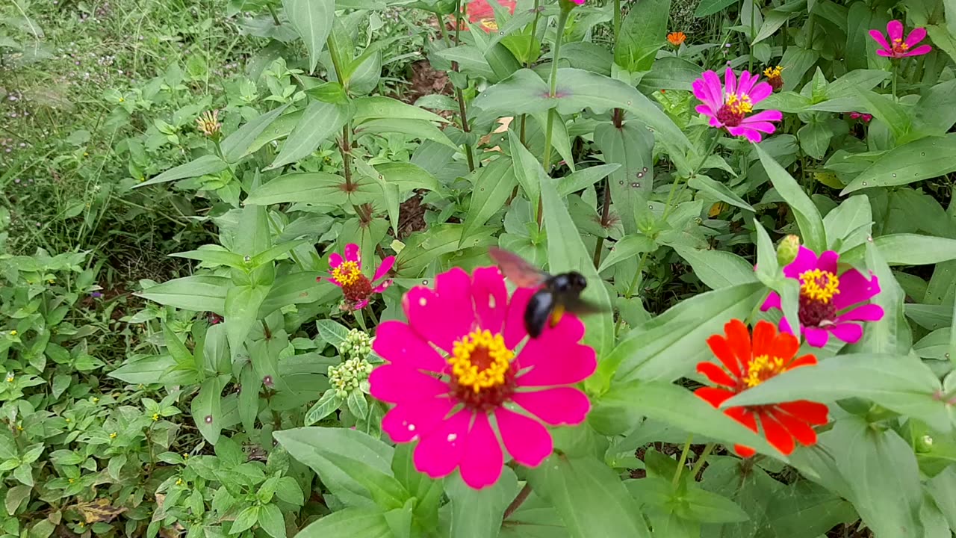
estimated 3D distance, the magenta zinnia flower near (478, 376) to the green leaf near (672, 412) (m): 0.06
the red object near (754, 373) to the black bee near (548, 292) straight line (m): 0.08
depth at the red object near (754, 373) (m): 0.28
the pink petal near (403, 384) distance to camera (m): 0.27
